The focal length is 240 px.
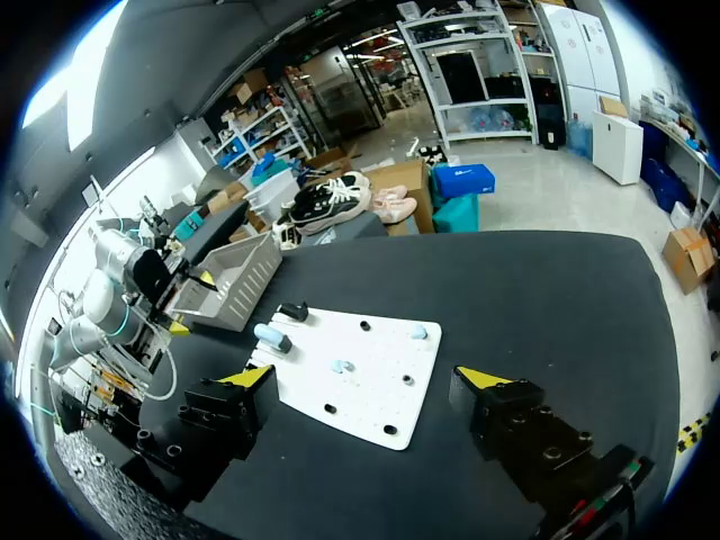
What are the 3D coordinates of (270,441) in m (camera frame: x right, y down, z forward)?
(-0.133, 0.225, 0.261)

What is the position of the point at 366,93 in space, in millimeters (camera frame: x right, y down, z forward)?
(25, -4052, 3919)

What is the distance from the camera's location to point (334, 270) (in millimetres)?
452

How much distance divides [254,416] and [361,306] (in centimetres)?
29.4

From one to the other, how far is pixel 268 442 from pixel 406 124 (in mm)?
5100

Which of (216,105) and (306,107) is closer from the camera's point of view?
(306,107)

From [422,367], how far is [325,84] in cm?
549.1

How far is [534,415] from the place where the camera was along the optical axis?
0.170 ft

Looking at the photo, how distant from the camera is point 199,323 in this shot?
54.8 cm

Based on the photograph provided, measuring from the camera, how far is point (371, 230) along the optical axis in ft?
2.560

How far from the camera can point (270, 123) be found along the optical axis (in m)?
2.997

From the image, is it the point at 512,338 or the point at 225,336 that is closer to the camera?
the point at 512,338

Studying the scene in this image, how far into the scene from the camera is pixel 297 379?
30.7cm

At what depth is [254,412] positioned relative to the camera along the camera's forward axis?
0.074 meters

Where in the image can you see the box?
(231, 277)

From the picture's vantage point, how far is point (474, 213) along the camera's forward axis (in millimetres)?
1224

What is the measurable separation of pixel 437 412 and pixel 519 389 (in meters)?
0.186

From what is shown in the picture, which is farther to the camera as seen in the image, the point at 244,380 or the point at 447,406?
the point at 447,406
